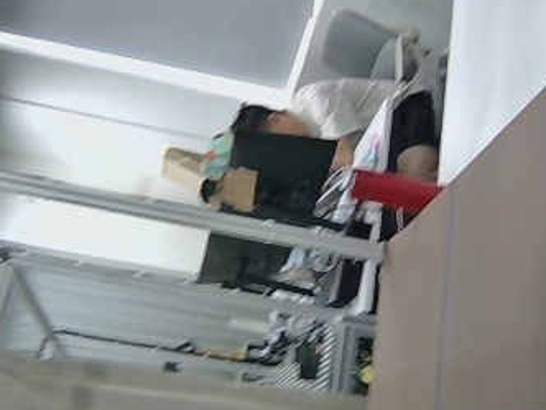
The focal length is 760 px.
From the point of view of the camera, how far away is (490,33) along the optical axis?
4.060ft

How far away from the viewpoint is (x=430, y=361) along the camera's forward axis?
1020 mm

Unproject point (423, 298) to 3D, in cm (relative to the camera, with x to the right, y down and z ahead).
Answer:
(22.1, 13.8, 110.5)

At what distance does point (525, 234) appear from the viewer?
32.84 inches

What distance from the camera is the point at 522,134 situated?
0.900m

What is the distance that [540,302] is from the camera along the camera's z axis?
766 millimetres

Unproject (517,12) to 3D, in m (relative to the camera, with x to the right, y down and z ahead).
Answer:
(0.377, -0.297, 1.144)

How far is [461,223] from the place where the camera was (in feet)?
3.378

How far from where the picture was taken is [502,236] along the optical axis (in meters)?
0.891

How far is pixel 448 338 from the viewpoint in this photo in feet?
3.199

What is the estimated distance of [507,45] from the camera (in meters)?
1.151

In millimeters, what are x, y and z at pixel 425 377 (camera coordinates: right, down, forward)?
(207, 235, 1025)
